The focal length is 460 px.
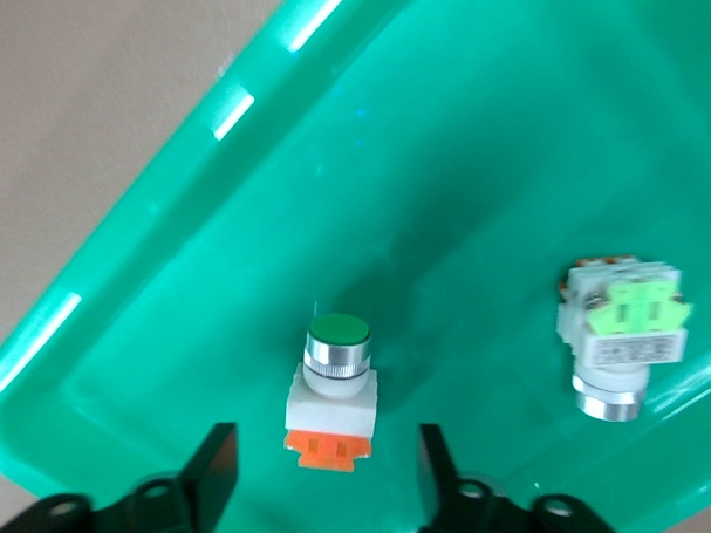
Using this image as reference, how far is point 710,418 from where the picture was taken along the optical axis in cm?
20.7

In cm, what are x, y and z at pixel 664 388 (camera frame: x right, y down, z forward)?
(14.7, 5.8, 21.3)

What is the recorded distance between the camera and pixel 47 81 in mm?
169

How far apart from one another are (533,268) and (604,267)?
0.027 meters

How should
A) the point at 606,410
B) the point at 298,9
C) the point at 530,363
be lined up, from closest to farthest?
the point at 298,9
the point at 606,410
the point at 530,363

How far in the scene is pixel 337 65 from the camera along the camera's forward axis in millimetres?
159

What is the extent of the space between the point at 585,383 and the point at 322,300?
0.380 ft

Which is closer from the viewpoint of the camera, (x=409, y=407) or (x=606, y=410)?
(x=606, y=410)

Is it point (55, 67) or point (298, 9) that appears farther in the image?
point (55, 67)

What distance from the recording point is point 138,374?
0.214 m

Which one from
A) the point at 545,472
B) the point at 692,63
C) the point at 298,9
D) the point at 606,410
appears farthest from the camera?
the point at 545,472

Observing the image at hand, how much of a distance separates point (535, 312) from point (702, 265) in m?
0.072

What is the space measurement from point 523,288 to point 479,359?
3.8 centimetres

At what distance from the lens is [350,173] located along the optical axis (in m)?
0.180

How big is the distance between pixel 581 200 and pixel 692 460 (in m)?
0.132

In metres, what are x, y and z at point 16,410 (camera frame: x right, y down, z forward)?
(-0.145, 0.062, 0.192)

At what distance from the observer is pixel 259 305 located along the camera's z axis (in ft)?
0.658

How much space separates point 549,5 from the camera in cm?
15.8

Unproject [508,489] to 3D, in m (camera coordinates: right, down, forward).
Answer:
(0.081, 0.118, 0.236)

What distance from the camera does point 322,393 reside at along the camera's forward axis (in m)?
0.184

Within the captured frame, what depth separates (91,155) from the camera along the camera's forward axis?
7.03 inches

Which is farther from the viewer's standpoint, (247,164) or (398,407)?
(398,407)

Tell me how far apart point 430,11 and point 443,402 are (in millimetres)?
166
